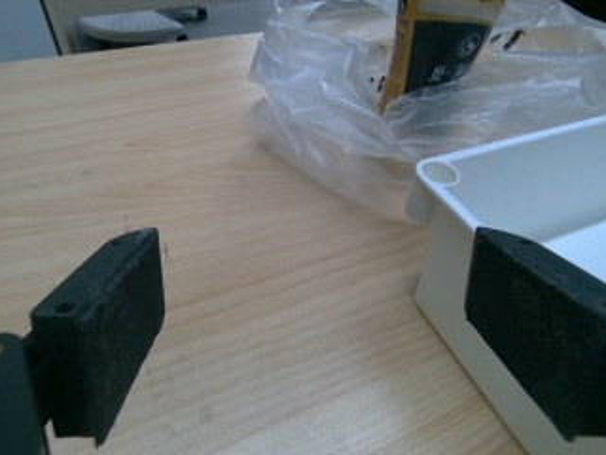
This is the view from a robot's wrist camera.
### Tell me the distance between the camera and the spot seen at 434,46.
0.239m.

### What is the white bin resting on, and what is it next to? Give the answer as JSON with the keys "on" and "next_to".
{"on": "wooden table", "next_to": "clear plastic bag"}

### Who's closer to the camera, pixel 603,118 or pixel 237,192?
Pixel 603,118 is closer to the camera.

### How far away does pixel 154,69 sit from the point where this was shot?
Approximately 0.398m.

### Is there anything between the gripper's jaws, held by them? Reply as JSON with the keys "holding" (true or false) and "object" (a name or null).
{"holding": false, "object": null}

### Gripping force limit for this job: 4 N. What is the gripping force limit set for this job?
The gripping force limit is 4 N.

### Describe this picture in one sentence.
Two dark gripper jaws are open above a light wooden table that has a white plastic bin on the right and a clear plastic bag with a yellow and black package behind it.

